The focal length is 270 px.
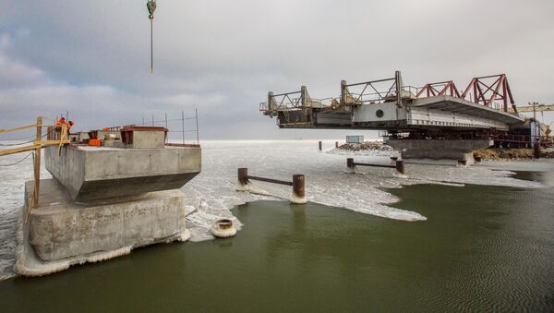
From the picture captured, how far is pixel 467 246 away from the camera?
8.66 m

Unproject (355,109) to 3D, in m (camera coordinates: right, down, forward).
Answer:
(6.03, -3.64, 21.12)

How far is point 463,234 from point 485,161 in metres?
34.4

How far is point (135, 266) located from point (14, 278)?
270 centimetres

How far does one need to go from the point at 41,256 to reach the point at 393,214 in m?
12.4

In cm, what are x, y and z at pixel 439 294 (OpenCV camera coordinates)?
(357, 303, 602)

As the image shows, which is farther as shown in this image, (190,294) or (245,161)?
(245,161)

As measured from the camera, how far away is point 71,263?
7.15m

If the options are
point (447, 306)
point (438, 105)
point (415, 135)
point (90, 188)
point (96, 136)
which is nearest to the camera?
point (447, 306)

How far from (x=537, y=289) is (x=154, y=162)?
984 cm

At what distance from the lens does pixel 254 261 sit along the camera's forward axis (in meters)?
7.73

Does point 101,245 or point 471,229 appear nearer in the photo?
point 101,245

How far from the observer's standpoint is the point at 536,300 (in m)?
5.74

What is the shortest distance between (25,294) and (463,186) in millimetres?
22759

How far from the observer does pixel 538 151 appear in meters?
37.6

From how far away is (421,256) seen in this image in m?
7.93

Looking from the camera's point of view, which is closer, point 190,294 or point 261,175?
point 190,294

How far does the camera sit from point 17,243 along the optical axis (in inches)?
336

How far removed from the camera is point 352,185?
19.6m

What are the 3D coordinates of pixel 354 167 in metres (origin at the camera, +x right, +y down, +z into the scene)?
(7.23, 1.04, 25.62)

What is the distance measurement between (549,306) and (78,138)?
18.2 metres

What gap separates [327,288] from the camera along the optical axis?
6.30 m

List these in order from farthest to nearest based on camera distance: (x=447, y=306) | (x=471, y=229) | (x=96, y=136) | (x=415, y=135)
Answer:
1. (x=415, y=135)
2. (x=96, y=136)
3. (x=471, y=229)
4. (x=447, y=306)
